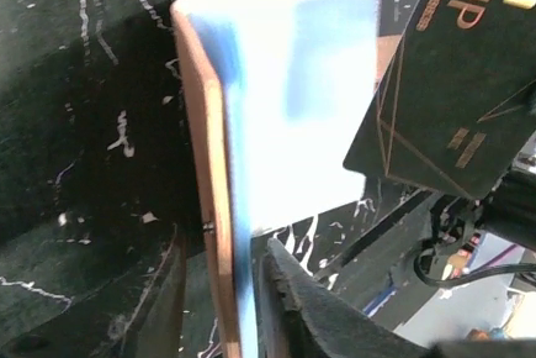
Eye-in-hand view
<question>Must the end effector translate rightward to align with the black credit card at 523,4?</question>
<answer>yep</answer>
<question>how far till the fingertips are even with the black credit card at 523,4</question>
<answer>around 4.5 centimetres</answer>
